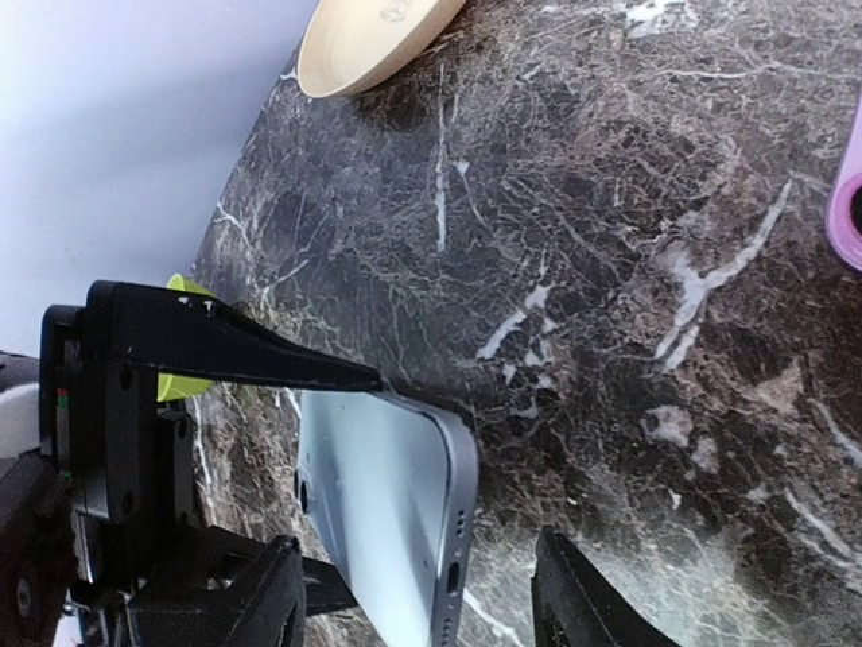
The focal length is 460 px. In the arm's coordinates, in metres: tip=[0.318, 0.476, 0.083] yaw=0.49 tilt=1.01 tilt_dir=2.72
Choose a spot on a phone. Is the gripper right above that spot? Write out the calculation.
Phone: pixel (387, 465)
Where the gripper would land: (423, 558)
Error right in the picture ~ -0.018 m
Error up in the picture ~ 0.021 m
Picture right, in the arm's axes = (cos(yaw), sin(yaw)) = (cos(0.49), sin(0.49)) = (0.882, 0.471)
Picture up, in the arm's axes = (-sin(yaw), cos(yaw)) = (-0.471, 0.882)
Move = error right * picture right + error up * picture up = -0.018 * (0.882, 0.471) + 0.021 * (-0.471, 0.882) = (-0.026, 0.010) m
New position = tip + move = (0.318, 0.476) + (-0.026, 0.010) = (0.292, 0.486) m
Length of the move = sqrt((-0.026)**2 + 0.010**2) = 0.028 m
Lined up (within 0.02 m)? 0.028 >= 0.02, so no
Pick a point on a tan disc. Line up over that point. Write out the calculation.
Tan disc: pixel (360, 41)
Where the gripper would land: (423, 558)
Error right in the picture ~ -0.115 m
Error up in the picture ~ 0.311 m
Picture right, in the arm's axes = (cos(yaw), sin(yaw)) = (cos(0.49), sin(0.49)) = (0.882, 0.471)
Picture up, in the arm's axes = (-sin(yaw), cos(yaw)) = (-0.471, 0.882)
Move = error right * picture right + error up * picture up = -0.115 * (0.882, 0.471) + 0.311 * (-0.471, 0.882) = (-0.248, 0.220) m
New position = tip + move = (0.318, 0.476) + (-0.248, 0.220) = (0.070, 0.696) m
Length of the move = sqrt((-0.248)**2 + 0.220**2) = 0.332 m
Lined up before the move (within 0.02 m)? 0.332 >= 0.02, so no
